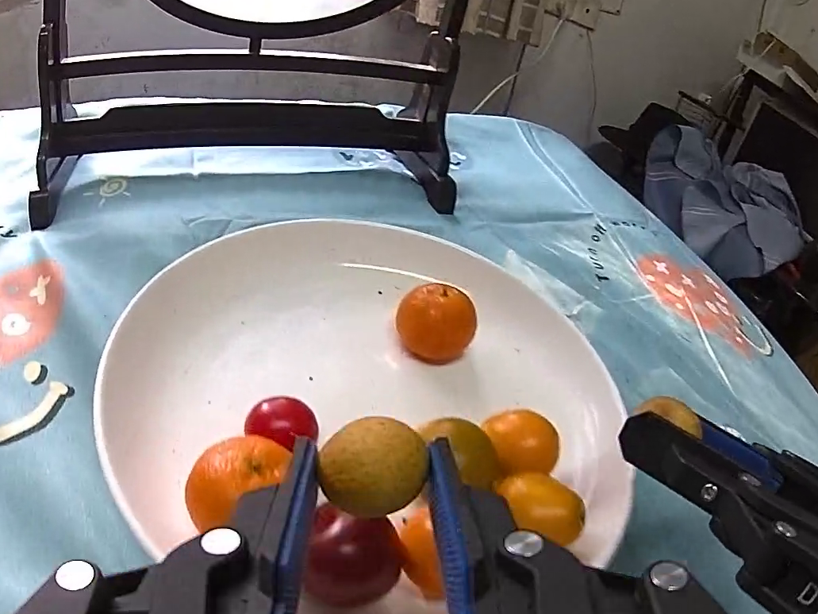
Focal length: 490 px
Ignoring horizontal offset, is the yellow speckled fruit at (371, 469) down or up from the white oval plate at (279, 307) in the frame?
Down
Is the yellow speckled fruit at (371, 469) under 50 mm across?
Yes
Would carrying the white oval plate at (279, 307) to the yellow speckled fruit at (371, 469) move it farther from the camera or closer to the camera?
Closer
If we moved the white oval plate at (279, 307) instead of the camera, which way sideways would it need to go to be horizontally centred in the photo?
Right
